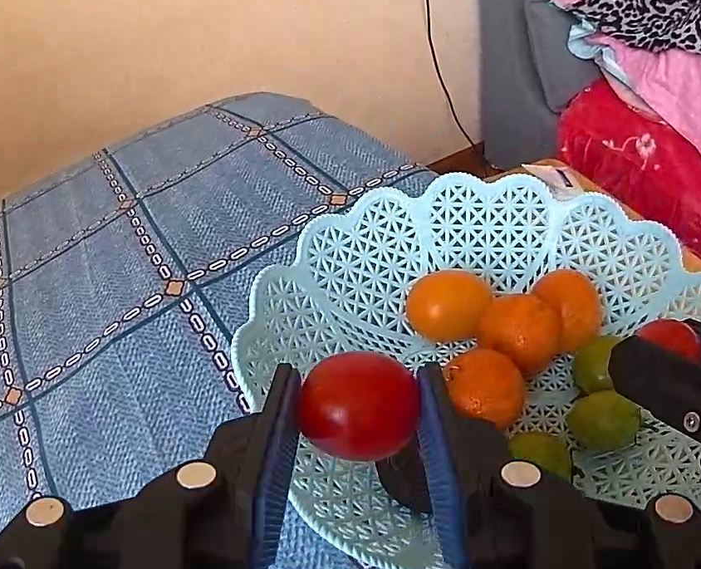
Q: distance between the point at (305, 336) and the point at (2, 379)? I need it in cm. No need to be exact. Best guess: 20 centimetres.
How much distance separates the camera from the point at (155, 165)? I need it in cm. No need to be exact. Approximately 42 centimetres.
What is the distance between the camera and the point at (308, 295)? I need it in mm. Close to 238 millimetres.
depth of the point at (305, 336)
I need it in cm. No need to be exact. That's 23 centimetres.
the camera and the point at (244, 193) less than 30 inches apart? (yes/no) Yes
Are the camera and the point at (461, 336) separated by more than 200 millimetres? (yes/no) Yes
